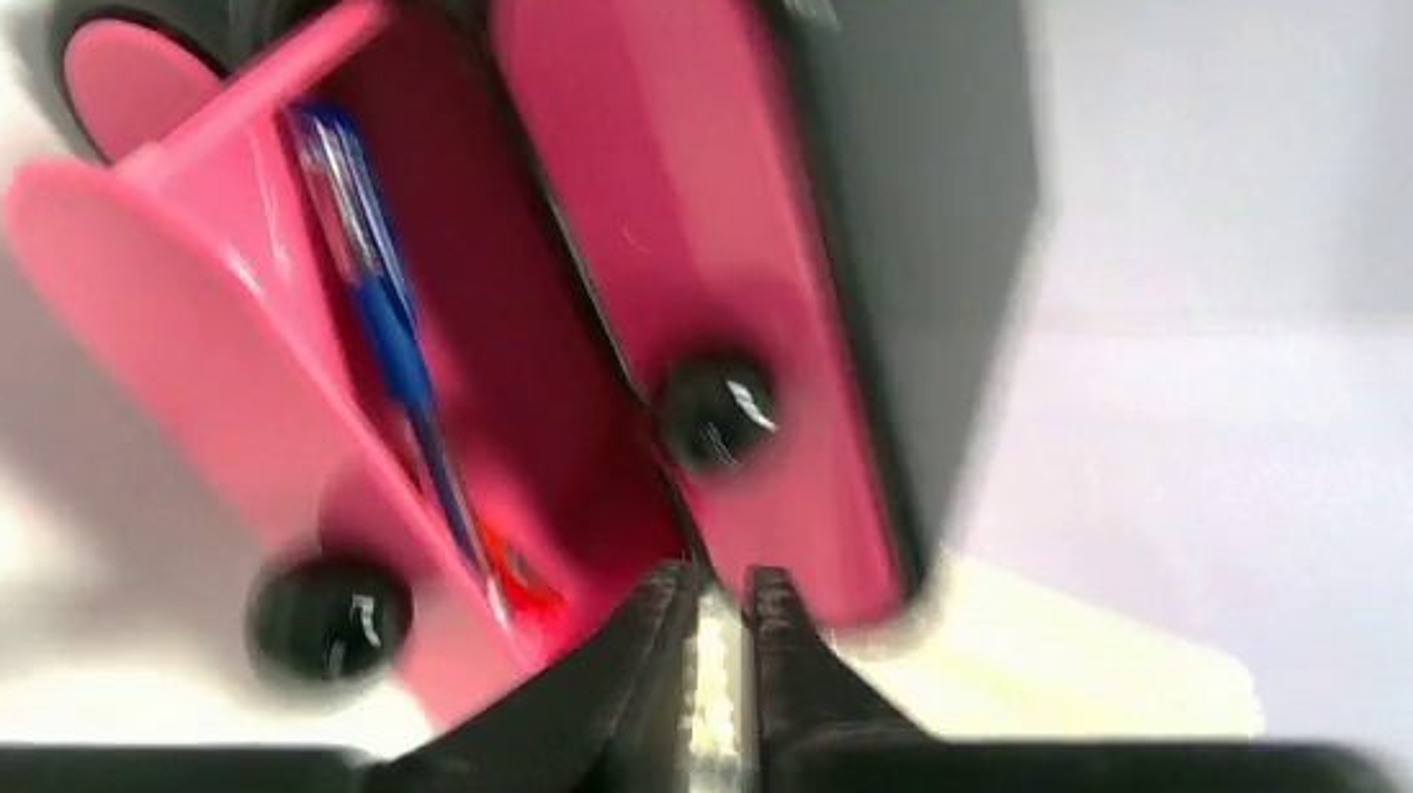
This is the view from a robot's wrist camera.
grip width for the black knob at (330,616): 0.029 m
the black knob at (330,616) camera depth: 0.186 m
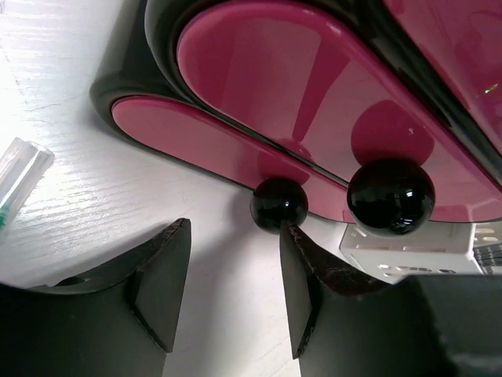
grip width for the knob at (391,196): 0.030 m
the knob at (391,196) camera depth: 0.107 m
